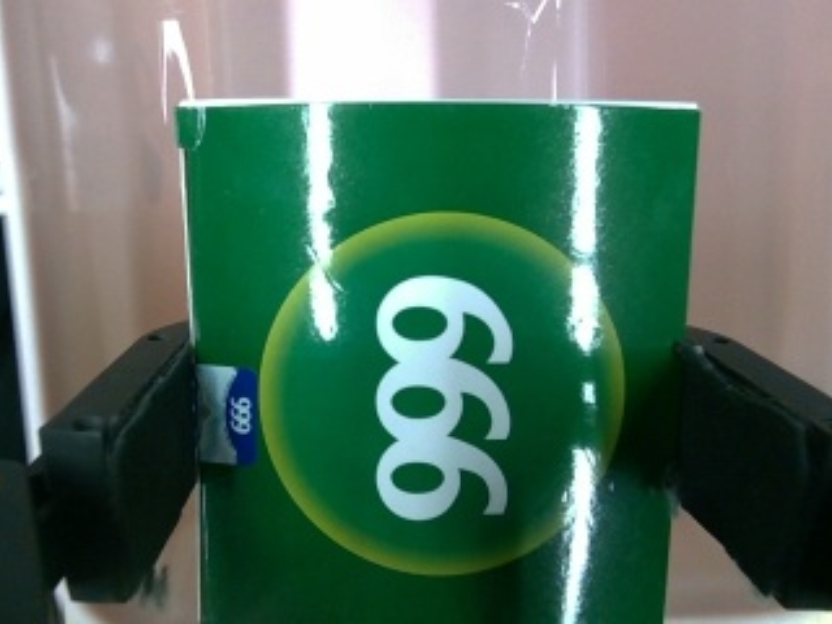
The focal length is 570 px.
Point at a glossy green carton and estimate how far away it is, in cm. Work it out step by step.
Pixel: (440, 243)
Opposite edges: (198, 362), (672, 362)
Span in the image = 672 - 198 = 474 px
Physical span ~ 6.6 cm
Distance = focal length * physical span / span in the image = 570 * 6.6 / 474 = 7.9 cm
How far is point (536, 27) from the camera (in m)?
0.211
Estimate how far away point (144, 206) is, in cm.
21.3
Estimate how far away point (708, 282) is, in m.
0.226
